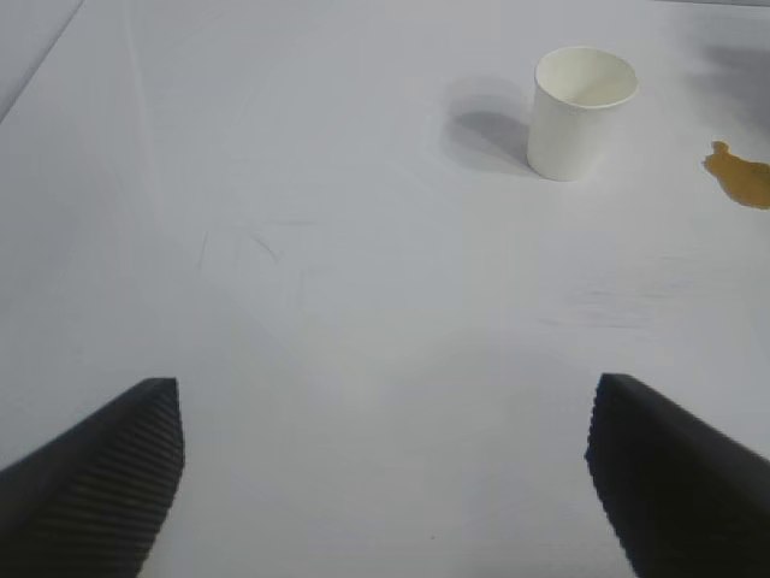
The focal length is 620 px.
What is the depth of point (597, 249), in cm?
46.5
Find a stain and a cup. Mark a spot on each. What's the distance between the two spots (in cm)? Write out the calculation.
Stain: at (744, 180), depth ≈ 51.4 cm
Cup: at (584, 83), depth ≈ 49.9 cm
Difference in the image plane ≈ 15.5 cm
Depth difference = 51.4 - 49.9 = 1.5 cm
Straight-line distance = √(difference in the image plane² + depth difference²) = √(15.5² + 1.5²) = 15.6 cm
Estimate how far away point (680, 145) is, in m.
0.538
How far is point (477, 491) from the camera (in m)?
0.355
